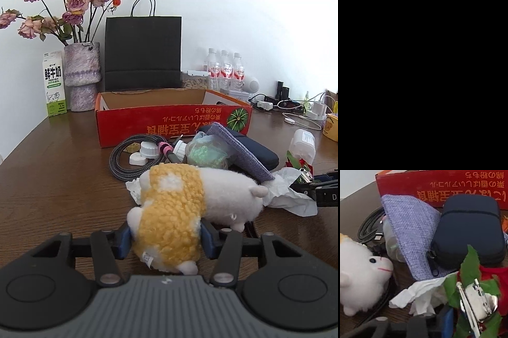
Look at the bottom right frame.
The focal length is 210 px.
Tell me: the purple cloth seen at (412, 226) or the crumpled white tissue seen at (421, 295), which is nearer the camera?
crumpled white tissue
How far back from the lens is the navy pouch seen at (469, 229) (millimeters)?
200
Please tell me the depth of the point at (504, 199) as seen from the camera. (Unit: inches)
11.8
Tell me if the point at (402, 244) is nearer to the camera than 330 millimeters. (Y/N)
Y
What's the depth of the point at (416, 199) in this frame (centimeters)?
22.9
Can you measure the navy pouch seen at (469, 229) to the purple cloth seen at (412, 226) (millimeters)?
55
